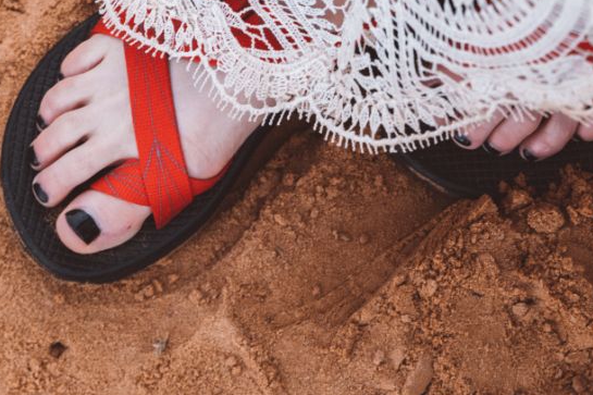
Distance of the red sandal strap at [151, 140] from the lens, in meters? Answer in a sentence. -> The camera sees the red sandal strap at [151, 140] at a depth of 0.638 metres.
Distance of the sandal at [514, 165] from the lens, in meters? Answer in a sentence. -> The camera sees the sandal at [514, 165] at a depth of 0.640 metres.
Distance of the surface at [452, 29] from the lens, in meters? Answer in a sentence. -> The camera sees the surface at [452, 29] at a depth of 0.485 metres.
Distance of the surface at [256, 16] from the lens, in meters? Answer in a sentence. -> The camera sees the surface at [256, 16] at a depth of 0.581 metres.
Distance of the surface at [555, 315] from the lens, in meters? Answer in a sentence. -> The camera sees the surface at [555, 315] at a depth of 0.629 metres.
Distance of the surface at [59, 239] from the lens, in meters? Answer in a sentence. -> The camera sees the surface at [59, 239] at a depth of 0.641 metres.
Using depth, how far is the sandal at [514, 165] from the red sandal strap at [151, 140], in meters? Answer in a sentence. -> The straight-line distance between the sandal at [514, 165] and the red sandal strap at [151, 140] is 0.167 metres.
